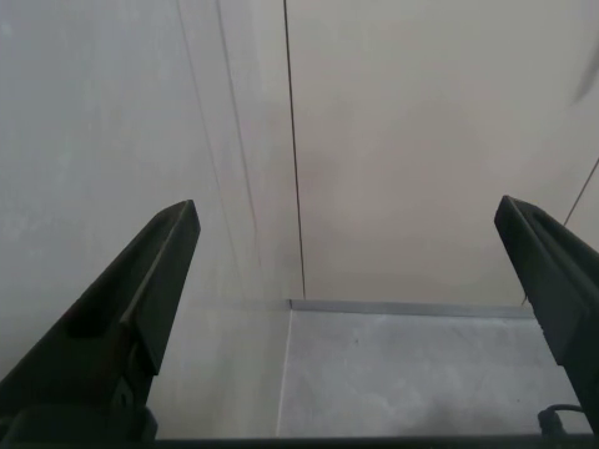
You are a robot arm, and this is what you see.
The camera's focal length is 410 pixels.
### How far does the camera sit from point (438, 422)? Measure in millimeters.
657 millimeters, roughly.

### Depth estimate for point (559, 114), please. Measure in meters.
0.424 meters, roughly.

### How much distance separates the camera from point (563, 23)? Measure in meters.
It's 0.364 meters away.

